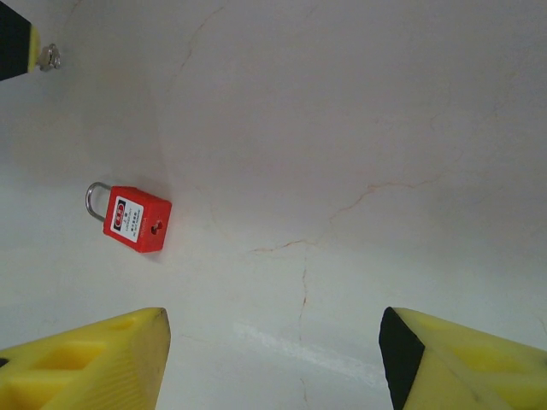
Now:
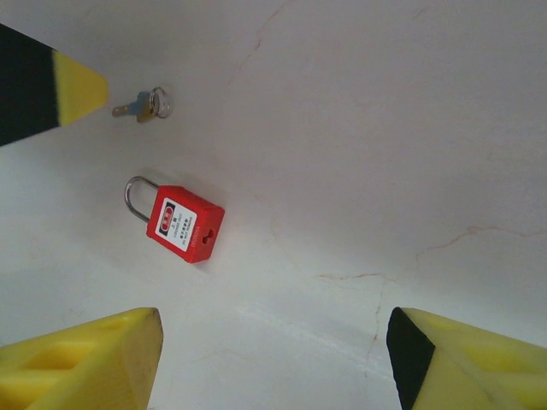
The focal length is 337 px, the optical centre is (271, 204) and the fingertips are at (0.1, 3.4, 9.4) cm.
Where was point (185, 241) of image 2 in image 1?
[135, 233]
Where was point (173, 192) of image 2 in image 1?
[124, 190]
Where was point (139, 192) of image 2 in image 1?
[100, 198]
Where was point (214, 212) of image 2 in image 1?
[161, 205]
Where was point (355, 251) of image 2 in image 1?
[280, 223]
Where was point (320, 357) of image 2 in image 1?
[261, 328]
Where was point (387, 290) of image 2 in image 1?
[310, 254]
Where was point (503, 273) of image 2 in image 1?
[401, 224]
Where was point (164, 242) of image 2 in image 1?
[118, 236]
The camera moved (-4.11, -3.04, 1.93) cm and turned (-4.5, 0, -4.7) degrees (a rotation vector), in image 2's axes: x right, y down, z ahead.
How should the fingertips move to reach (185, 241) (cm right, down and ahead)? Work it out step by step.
Same point in image 1: (135, 233)
Lens distortion: small
Without the rotation = (135, 233) rotated by (4.5, 0, 4.7) degrees = (134, 195)
Disparity in x = 134 - 185 = -51 px
Pixels from centre = 134 - 271 = -137 px
Depth = (focal length · move right - pixels from centre · move ahead) / disparity = (337 · (-4.11) - (-137) · 1.93) / (-51) = (-1385.07 - (-264.41)) / (-51) = -1120.66 / (-51) = 22.0 cm
Right of the camera = (x - centre x) · depth / focal length = (185 - 271) · 22.0 / 337 = -5.6 cm
Down from the camera = (y - centre y) · depth / focal length = (241 - 204) · 22.0 / 337 = 2.4 cm
From the fingertips = (right, down, depth) - fingertips = (-5.6, 2.4, 22.0) - (0.1, 3.4, 9.4) = (-5.7, -1.0, 12.6) cm
Would the fingertips close on that exact spot? no
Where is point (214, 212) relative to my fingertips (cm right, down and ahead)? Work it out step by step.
Same point in image 1: (161, 205)
Lens distortion: small
Without the rotation = (161, 205) rotated by (4.5, 0, 4.7) degrees = (162, 169)
Disparity in x = 162 - 214 = -52 px
Pixels from centre = 162 - 271 = -109 px
Depth = (focal length · move right - pixels from centre · move ahead) / disparity = (337 · (-4.11) - (-109) · 1.93) / (-52) = (-1385.07 - (-210.37)) / (-52) = -1174.7 / (-52) = 22.6 cm
Right of the camera = (x - centre x) · depth / focal length = (214 - 271) · 22.6 / 337 = -3.8 cm
Down from the camera = (y - centre y) · depth / focal length = (212 - 204) · 22.6 / 337 = 0.5 cm
From the fingertips = (right, down, depth) - fingertips = (-3.8, 0.5, 22.6) - (0.1, 3.4, 9.4) = (-3.9, -2.9, 13.2) cm
Would the fingertips close on that exact spot? no
